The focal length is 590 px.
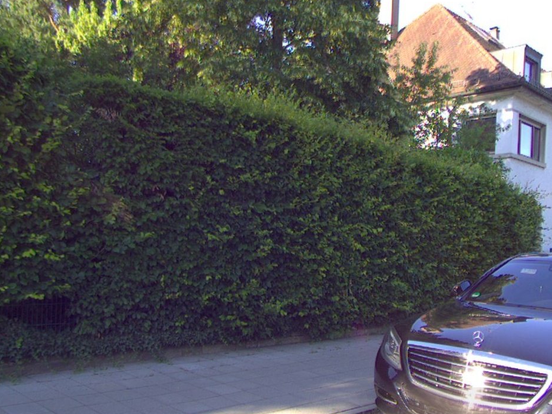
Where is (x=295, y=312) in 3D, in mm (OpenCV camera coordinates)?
(262, 1434, 8262)

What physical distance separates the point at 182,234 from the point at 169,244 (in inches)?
7.7

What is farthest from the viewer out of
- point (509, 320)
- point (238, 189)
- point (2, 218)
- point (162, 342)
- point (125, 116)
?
point (238, 189)

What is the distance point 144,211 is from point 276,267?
214 cm

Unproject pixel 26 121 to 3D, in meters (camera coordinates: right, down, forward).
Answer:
(-2.29, -0.76, 5.29)

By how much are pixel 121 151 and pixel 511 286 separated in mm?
4349

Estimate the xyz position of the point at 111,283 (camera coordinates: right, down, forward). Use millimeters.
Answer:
(-1718, 768, 5979)

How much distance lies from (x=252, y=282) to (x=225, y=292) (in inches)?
14.4

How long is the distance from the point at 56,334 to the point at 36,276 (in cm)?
73

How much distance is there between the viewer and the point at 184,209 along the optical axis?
6.47 meters

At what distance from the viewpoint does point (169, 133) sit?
631 cm

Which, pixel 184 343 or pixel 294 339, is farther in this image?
pixel 294 339

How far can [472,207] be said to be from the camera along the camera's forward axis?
11267 millimetres

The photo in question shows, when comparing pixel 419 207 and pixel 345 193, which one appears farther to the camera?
pixel 419 207

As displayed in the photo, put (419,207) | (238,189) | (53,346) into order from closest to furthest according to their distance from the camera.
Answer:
(53,346), (238,189), (419,207)

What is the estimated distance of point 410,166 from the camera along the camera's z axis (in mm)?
9720

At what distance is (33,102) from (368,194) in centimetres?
495

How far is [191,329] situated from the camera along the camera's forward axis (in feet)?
22.4

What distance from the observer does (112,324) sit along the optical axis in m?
6.11

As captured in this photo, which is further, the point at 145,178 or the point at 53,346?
the point at 145,178

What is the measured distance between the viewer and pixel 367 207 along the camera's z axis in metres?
8.78

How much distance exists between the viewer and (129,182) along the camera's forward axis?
6216 millimetres

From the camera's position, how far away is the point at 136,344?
20.7 feet
